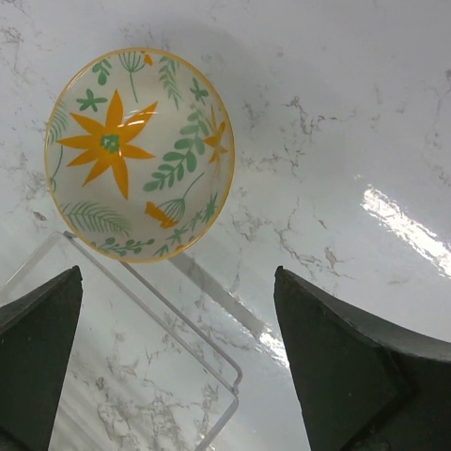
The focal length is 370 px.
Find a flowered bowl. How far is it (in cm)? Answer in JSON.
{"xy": [140, 157], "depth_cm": 25.4}
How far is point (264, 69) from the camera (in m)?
0.228
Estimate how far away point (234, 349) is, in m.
0.265
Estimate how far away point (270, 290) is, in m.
0.249
